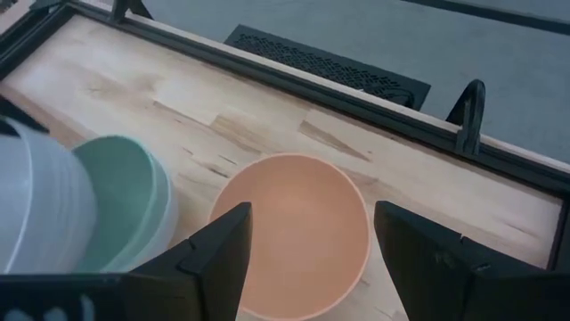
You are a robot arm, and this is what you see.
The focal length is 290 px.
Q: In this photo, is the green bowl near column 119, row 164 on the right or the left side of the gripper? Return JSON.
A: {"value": "left"}
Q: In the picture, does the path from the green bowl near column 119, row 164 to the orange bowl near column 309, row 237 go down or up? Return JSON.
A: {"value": "down"}
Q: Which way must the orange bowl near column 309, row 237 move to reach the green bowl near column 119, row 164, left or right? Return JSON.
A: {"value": "left"}
